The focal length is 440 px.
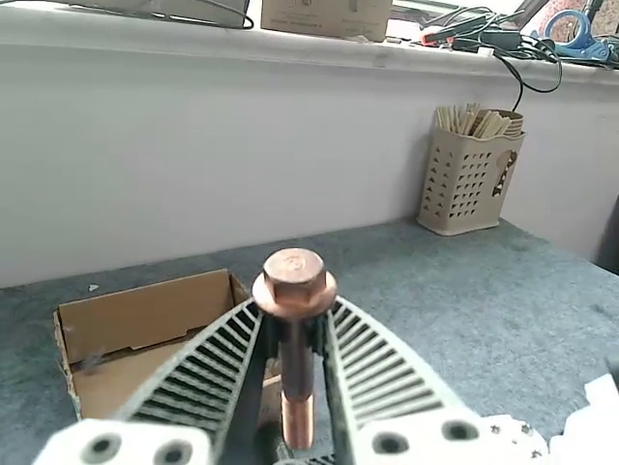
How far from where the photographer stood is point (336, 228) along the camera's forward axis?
0.660 meters

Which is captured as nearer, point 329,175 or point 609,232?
point 329,175

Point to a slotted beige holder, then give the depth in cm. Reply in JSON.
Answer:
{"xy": [471, 171], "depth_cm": 65.0}

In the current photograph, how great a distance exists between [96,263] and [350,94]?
37.1 cm

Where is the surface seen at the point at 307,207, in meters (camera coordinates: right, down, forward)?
(-0.003, -0.034, 0.614)

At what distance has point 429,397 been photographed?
3.26 inches

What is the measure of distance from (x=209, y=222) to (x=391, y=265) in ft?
0.801

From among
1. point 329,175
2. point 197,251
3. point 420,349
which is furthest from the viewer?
point 329,175

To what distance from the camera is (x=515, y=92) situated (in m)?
0.730

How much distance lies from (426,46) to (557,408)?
49.0 centimetres

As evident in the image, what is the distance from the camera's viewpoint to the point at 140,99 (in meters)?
0.445

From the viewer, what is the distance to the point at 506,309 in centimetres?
52.0

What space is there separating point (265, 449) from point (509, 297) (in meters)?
0.369

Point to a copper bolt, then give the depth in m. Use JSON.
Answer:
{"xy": [295, 292], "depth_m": 0.118}

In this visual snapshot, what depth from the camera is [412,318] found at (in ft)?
1.581

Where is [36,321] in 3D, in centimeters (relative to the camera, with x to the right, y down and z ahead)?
(-25.7, 8.3, 41.2)

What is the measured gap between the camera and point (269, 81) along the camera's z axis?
0.505 metres

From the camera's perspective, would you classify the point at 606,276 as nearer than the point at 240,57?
No

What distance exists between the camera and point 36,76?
0.393 m
